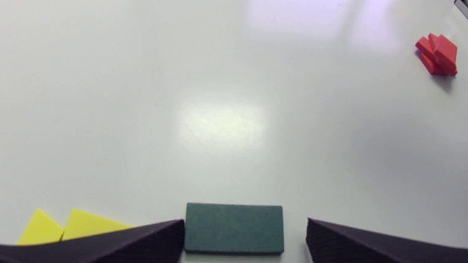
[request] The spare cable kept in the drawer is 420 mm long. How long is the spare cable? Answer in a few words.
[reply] 420 mm long
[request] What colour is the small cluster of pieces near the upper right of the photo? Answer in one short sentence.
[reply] The small cluster of pieces is red.
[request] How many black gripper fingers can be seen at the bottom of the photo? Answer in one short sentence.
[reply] There are two black gripper fingers.
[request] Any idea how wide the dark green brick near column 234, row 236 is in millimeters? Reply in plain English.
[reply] To grasp the dark green brick near column 234, row 236, the gripper must open about 22 mm.
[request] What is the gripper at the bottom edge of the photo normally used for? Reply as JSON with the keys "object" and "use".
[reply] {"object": "gripper", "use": "grasping and holding objects"}
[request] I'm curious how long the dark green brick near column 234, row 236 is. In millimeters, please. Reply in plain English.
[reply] The longest measurement of the dark green brick near column 234, row 236 is around 42 mm.
